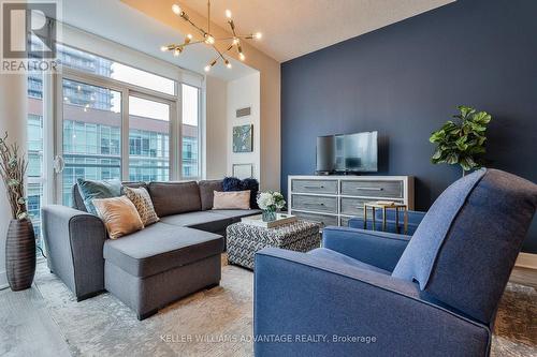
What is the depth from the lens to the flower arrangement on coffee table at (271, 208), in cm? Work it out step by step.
Edges: (269, 191), (269, 222)
Physical size parallel to the image plane ≈ 30.7 cm
Apparent size = 222 - 191 = 31 px
Focal length ≈ 250 px
Depth = focal length · physical size / apparent size = 250 · 30.7 / 31 = 247.6 cm
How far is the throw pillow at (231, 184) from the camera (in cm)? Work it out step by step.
Edges: (221, 184), (242, 184)
Physical size parallel to the image plane ≈ 31.7 cm
Apparent size = 242 - 221 = 21 px
Depth = focal length · physical size / apparent size = 250 · 31.7 / 21 = 377.4 cm
